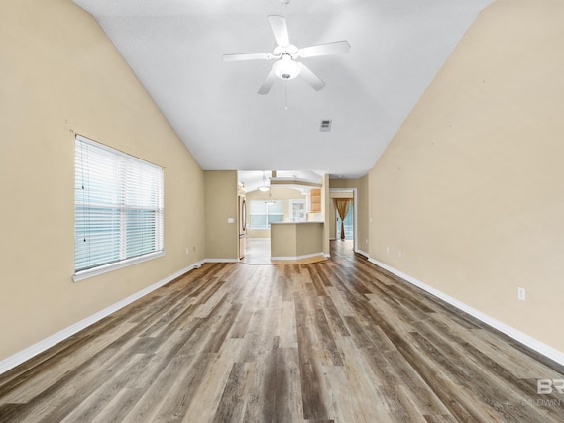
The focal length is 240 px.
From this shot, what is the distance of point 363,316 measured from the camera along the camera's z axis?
283cm

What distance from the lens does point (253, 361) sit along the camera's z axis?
6.55 feet

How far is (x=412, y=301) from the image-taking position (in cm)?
327

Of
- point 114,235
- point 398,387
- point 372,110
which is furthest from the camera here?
point 372,110

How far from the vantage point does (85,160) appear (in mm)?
2751

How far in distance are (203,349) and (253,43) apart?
3515mm

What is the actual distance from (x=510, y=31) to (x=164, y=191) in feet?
16.3

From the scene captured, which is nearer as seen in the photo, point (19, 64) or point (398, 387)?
point (398, 387)

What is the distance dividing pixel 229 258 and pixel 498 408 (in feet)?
17.9

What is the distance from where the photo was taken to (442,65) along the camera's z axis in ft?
10.8

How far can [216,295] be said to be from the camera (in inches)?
144

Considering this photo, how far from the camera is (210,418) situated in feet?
4.72

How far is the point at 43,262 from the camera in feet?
7.32

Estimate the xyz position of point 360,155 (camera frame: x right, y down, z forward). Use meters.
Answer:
(1.80, -1.29, 5.51)

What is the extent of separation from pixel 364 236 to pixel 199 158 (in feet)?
16.4

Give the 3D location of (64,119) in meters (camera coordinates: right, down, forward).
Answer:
(-2.16, -0.92, 2.45)

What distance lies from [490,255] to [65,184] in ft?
14.7

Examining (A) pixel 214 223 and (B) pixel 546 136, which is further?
(A) pixel 214 223

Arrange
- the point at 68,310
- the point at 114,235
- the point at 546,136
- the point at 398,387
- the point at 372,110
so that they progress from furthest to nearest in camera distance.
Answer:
the point at 372,110, the point at 114,235, the point at 68,310, the point at 546,136, the point at 398,387

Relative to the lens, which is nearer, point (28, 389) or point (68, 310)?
point (28, 389)

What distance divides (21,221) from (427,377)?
344 cm

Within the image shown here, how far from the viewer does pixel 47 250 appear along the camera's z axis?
227 centimetres

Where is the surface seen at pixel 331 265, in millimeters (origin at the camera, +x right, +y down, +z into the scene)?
(1189, 1304, 5747)
